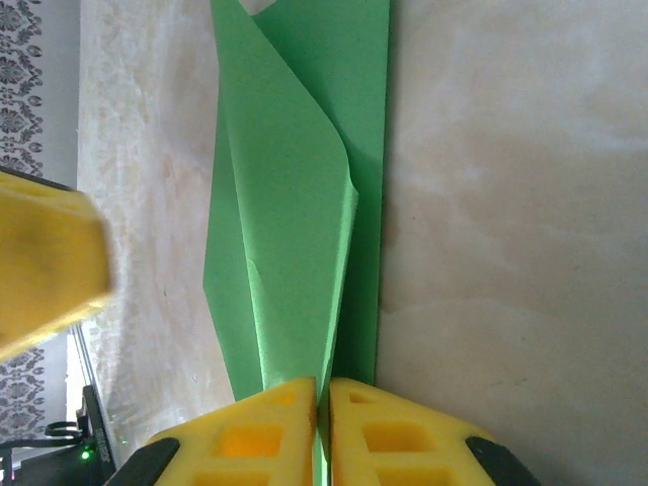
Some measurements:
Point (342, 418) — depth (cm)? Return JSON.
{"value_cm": 7.1}
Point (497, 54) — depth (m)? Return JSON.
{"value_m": 0.069}
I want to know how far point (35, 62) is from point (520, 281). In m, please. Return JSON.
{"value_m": 0.625}
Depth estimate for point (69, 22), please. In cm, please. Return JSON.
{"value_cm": 49.6}
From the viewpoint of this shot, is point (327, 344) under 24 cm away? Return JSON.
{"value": true}
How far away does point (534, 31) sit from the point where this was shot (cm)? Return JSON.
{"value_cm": 6.4}
